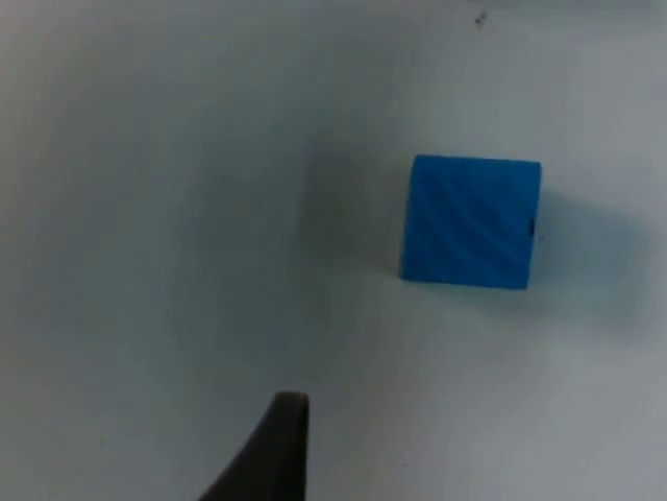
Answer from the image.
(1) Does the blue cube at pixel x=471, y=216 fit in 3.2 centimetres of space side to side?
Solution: No.
